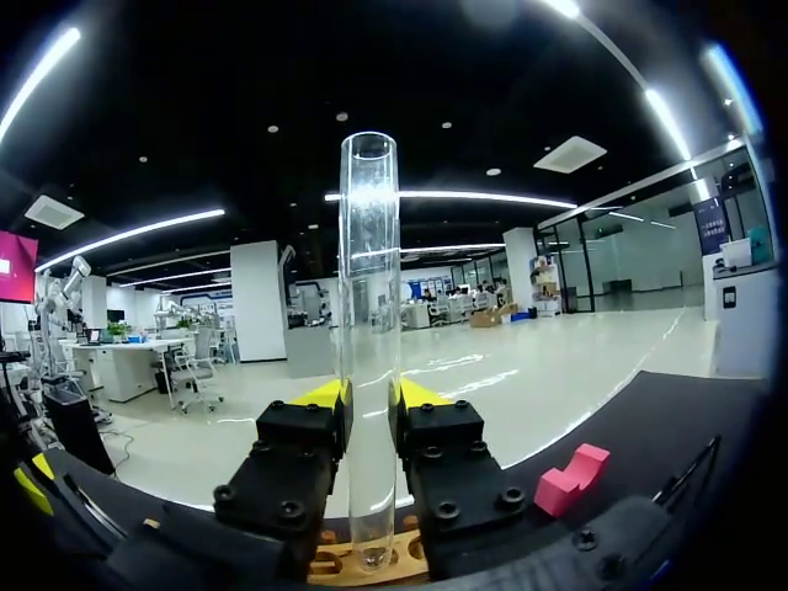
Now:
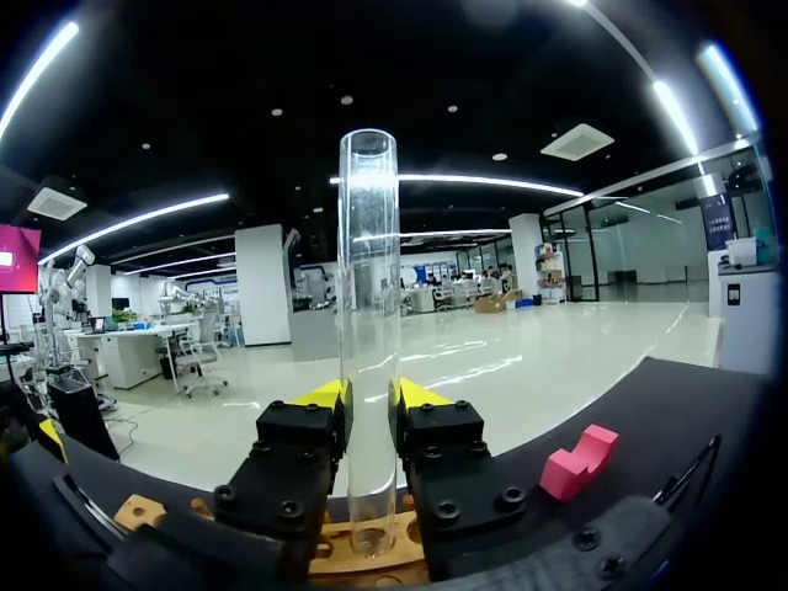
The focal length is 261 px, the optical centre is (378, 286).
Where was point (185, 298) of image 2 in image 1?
[180, 313]
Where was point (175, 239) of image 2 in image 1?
[171, 253]
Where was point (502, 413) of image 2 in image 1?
[500, 426]
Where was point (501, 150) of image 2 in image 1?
[495, 165]
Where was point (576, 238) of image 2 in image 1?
[571, 249]
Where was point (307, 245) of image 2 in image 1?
[302, 261]
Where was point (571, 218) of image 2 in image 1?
[565, 230]
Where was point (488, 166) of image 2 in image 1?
[482, 182]
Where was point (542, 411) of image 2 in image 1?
[539, 424]
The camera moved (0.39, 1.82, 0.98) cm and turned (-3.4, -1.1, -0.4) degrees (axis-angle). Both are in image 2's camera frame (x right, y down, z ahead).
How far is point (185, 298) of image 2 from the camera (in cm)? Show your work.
Match in image 1: (180, 313)
Lens distortion: too large to triangulate
Depth by eye ≈ 358.2 cm
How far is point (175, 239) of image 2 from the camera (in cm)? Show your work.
Match in image 1: (171, 253)
Lens distortion: too large to triangulate
Depth by eye ≈ 431.0 cm
